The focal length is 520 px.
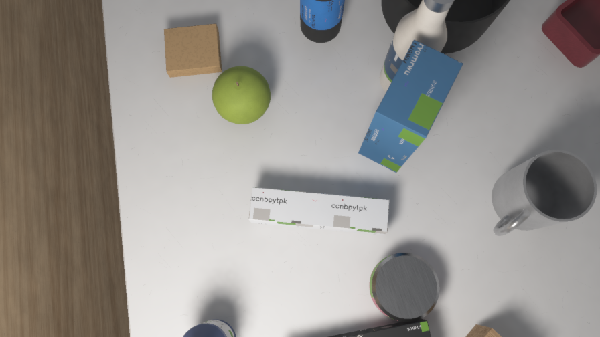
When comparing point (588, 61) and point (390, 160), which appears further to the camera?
point (588, 61)

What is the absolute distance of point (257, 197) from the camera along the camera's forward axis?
0.67 m

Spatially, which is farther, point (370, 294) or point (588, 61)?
point (588, 61)

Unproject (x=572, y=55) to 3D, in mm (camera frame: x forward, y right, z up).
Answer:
(740, 387, 160)

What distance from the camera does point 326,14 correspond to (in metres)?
0.68

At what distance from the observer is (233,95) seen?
670 mm

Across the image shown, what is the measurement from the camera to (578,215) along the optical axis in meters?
0.60

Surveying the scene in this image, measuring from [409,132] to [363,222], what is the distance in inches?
6.24

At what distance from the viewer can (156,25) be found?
768mm

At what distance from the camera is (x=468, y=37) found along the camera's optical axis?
713 millimetres

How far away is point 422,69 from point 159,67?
0.39m

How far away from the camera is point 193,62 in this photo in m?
0.73

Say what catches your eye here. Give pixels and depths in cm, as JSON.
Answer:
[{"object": "mug", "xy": [547, 188], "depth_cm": 70.9}, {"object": "can", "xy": [404, 287], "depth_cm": 65.2}, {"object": "box", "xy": [192, 50], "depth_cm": 73.6}]

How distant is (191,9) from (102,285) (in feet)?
1.95

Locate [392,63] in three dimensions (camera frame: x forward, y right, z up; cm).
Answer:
(66.2, 11.7, 13.3)

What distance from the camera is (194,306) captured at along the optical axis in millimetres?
683

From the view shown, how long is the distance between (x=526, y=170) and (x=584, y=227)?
16.6cm

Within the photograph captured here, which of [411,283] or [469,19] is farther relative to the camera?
[469,19]
